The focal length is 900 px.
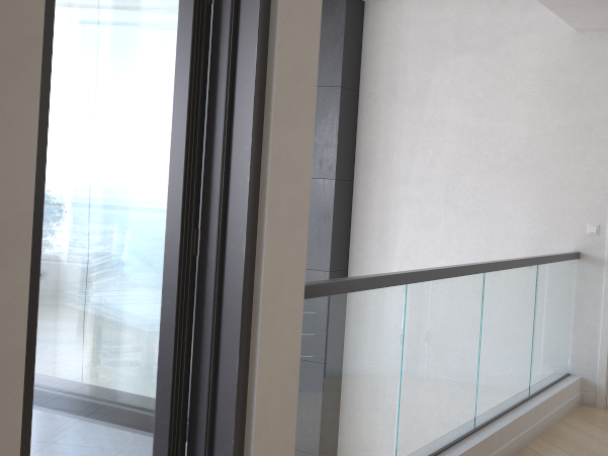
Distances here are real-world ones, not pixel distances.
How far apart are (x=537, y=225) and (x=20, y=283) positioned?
524 centimetres

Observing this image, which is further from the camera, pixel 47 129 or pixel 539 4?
pixel 539 4

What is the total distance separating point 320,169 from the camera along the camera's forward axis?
23.5 ft

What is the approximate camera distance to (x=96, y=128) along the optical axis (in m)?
2.81

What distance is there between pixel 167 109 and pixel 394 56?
4.71 metres

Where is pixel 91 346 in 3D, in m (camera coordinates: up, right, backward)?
(-0.37, -0.66, -2.82)

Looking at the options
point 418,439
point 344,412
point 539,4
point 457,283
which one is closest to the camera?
point 344,412

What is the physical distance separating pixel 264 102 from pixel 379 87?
4679mm

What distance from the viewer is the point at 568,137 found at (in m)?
6.47

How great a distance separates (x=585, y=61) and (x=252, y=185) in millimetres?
4467

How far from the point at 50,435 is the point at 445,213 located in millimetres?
4564

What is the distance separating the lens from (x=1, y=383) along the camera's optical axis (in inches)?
73.6

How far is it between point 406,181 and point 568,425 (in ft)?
7.56

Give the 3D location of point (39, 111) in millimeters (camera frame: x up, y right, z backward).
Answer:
(250, -565, -1941)

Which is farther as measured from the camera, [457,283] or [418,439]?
[457,283]

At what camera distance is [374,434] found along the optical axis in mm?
3671

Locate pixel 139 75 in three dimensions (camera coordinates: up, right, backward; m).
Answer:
(0.47, -0.50, -2.75)

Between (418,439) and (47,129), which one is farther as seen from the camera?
(418,439)

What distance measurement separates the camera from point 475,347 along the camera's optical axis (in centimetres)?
467

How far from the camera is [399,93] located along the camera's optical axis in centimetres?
715

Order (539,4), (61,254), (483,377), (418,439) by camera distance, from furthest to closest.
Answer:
1. (539,4)
2. (483,377)
3. (418,439)
4. (61,254)

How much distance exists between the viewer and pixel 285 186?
2.76 metres

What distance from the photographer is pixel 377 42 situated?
7247 millimetres
